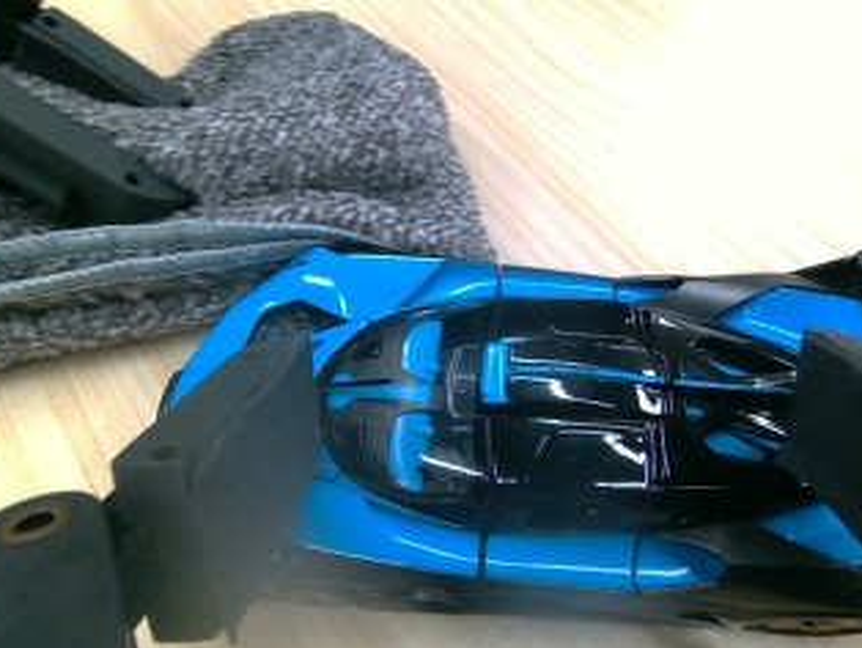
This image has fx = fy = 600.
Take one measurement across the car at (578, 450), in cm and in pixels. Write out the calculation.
Actual span: about 6.2 cm
Opposite edges: (577, 611), (580, 276)
Apparent span = sqrt((580 - 577)^2 + (611 - 276)^2) = 335 px
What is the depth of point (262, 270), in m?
0.124
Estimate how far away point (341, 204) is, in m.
0.125
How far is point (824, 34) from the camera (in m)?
0.227
